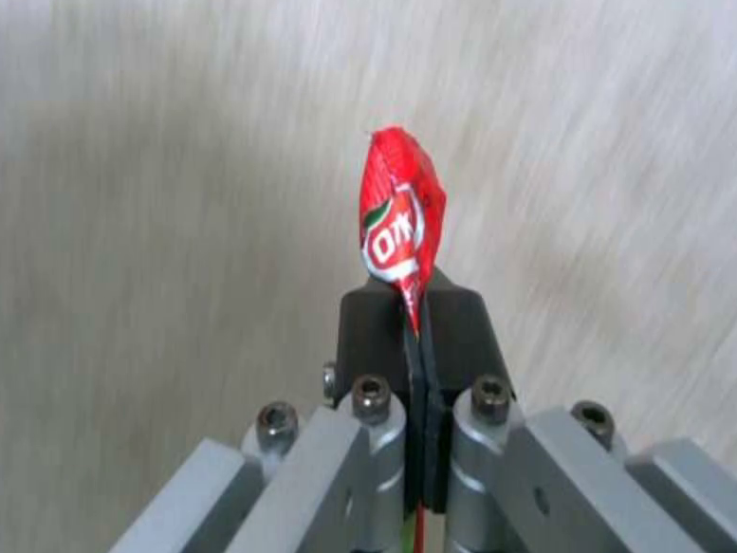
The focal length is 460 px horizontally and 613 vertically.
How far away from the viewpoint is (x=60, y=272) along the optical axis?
19.0 centimetres

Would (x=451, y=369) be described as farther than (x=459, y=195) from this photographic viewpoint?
No

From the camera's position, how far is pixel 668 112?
198 mm

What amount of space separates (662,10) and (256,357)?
225 mm

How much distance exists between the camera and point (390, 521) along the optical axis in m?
0.097

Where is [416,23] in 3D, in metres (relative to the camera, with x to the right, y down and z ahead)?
(0.023, -0.089, 0.219)

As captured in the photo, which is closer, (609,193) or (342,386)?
(342,386)

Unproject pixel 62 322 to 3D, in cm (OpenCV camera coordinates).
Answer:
(-12.2, 1.4, 18.3)

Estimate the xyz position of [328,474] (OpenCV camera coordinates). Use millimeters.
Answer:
(-6, 23, 72)

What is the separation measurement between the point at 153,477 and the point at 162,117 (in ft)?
0.386

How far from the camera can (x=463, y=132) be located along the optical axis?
0.197m

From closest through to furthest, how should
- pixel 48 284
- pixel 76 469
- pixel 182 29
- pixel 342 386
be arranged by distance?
pixel 342 386 < pixel 76 469 < pixel 48 284 < pixel 182 29

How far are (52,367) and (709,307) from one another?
0.246 m

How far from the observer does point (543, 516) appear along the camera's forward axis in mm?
75

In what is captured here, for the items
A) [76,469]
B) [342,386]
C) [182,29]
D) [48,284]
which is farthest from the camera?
[182,29]

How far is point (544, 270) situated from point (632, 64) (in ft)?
0.303

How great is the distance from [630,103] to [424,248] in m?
0.136

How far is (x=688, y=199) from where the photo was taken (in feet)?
0.594

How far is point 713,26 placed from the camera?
0.718ft

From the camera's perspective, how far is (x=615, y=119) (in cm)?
19.7

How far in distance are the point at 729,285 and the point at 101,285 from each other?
9.55 inches

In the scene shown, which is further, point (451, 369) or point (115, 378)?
point (115, 378)

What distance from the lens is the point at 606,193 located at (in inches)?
7.24
